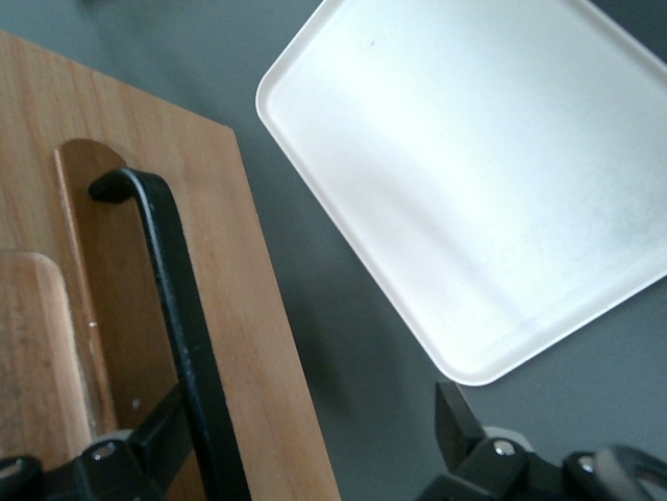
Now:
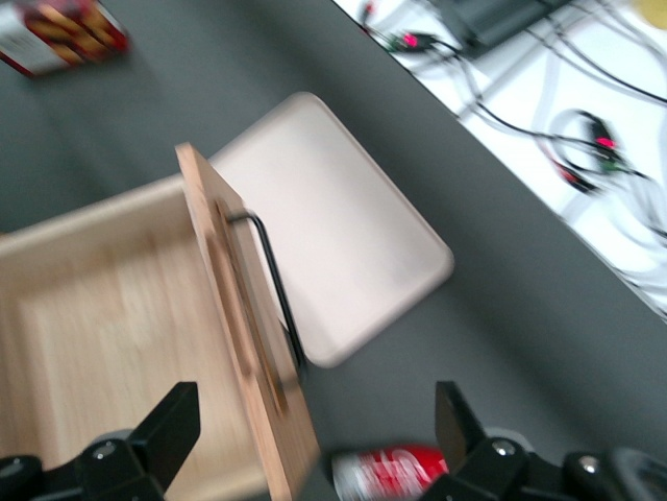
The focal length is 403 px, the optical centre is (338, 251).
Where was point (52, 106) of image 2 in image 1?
[108, 24]
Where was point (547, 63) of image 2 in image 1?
out of view
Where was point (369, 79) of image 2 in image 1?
out of view
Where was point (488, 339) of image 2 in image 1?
out of view
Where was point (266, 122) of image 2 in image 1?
out of view
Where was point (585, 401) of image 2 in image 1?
out of view
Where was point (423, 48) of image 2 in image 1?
out of view
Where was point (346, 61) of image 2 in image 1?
out of view
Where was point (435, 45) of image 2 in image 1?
out of view
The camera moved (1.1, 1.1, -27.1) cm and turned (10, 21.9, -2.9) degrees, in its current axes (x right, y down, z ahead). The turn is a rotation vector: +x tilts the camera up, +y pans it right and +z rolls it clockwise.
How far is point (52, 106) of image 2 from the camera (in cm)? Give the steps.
Same point in image 1: (108, 24)
Lens distortion: small
Without the rotation = (108, 24) rotated by (-10, -21.9, 2.9) degrees = (-110, 30)
Shift in x = -110 - 52 = -162 px
Pixels from centre = -110 - 338 = -448 px
Depth = (focal length * move right - pixels from centre * move ahead) / shift = (403 * 1.1 - (-448) * (-27.1)) / (-162) = (443.3 - 12140.8) / (-162) = -11697.5 / (-162) = 72.2 cm
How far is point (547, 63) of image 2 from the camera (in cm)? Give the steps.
Same point in image 1: out of view, so can't triangulate
Depth by eye ≈ 65.0 cm
